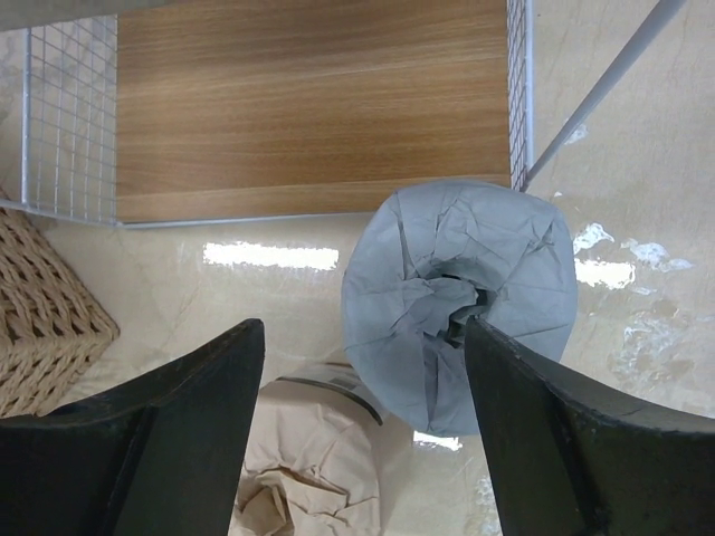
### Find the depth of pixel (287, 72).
308 millimeters.

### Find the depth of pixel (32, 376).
298 millimeters.

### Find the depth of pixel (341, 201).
302 millimeters.

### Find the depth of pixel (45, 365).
299 millimeters.

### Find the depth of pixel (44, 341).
280 millimeters.

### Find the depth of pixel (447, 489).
296 millimeters.

